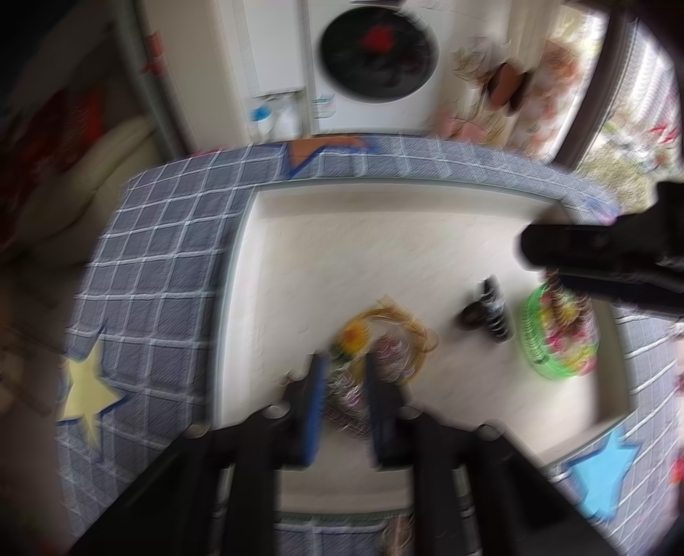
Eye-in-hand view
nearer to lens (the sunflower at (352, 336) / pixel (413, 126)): The sunflower at (352, 336).
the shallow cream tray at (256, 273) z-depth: 19 centimeters.
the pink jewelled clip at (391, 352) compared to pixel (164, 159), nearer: The pink jewelled clip at (391, 352).
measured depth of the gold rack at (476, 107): 91 centimeters.
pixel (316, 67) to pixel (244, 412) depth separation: 69 centimeters.
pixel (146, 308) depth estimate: 18 centimeters.
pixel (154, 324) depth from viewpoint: 17 centimeters.
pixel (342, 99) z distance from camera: 98 centimeters.
